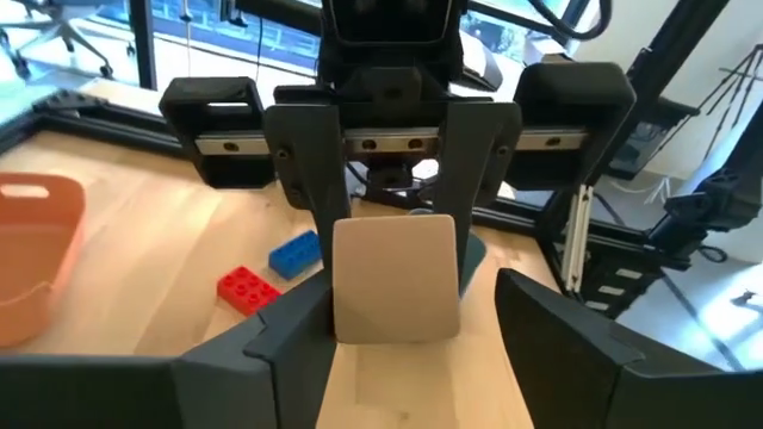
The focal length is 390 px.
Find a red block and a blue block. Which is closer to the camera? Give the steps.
Red block: at (247, 292), depth: about 37.1 cm
Blue block: at (292, 257), depth: about 42.3 cm
Compare the depths: 37.1 < 42.3
Closer to the camera: red block
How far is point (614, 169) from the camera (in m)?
3.146
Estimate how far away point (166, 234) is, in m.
0.424
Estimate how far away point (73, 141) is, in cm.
49.9
